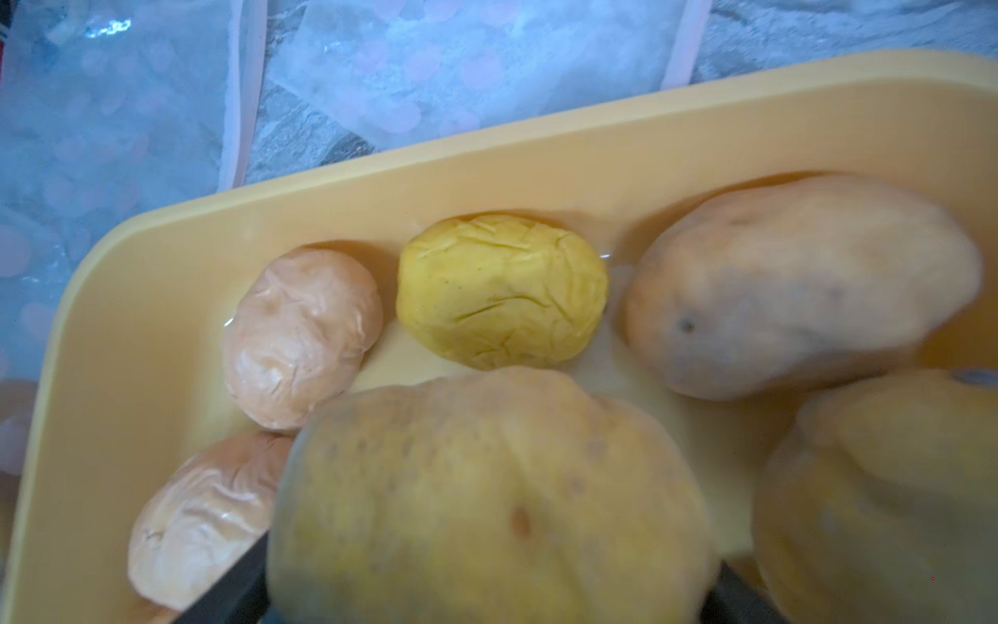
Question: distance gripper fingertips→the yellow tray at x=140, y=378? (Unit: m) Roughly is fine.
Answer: 0.19 meters

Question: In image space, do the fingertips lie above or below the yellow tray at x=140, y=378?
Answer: below

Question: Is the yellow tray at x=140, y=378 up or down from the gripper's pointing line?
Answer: down

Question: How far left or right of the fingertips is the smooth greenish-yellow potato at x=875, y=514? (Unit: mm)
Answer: right by 89 millimeters

